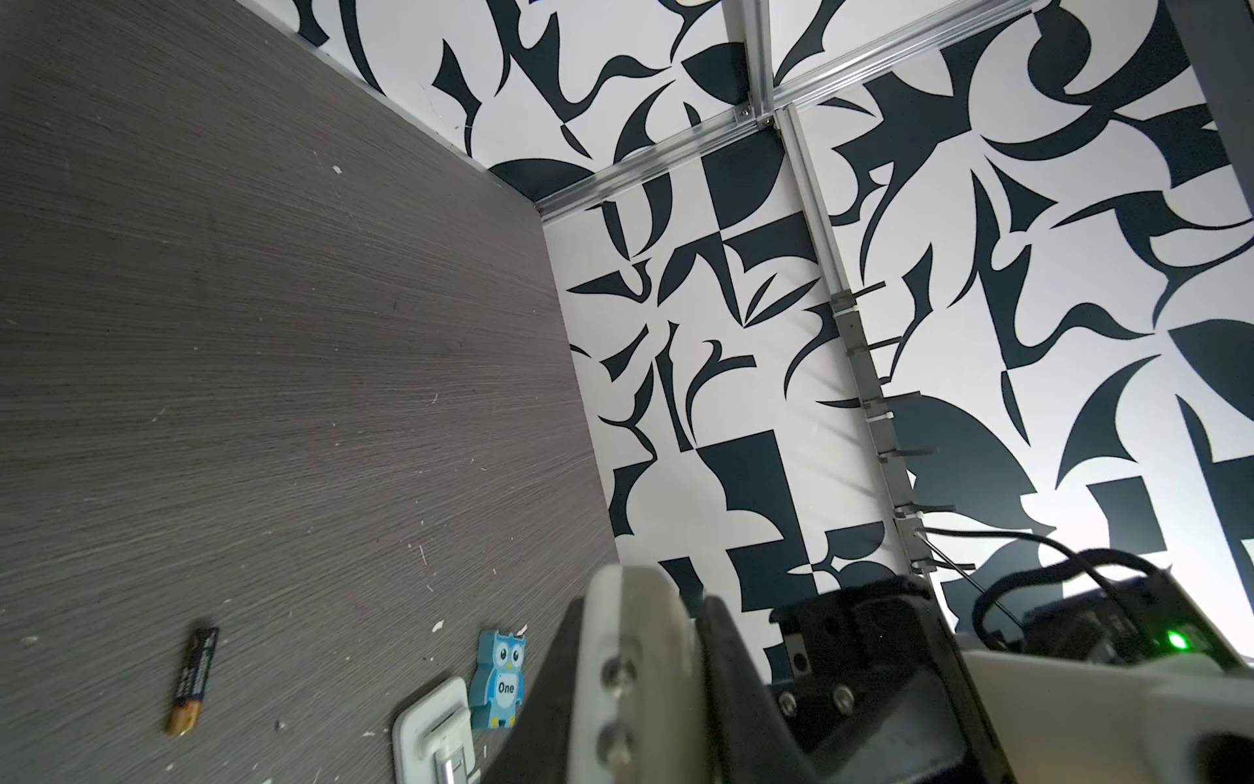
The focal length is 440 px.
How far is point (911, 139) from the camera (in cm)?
66.7
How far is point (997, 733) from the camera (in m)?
0.125
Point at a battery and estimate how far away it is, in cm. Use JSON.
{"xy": [189, 695], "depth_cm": 22.0}
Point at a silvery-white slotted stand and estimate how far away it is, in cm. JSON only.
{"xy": [433, 744], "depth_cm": 31.9}
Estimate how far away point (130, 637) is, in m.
0.212
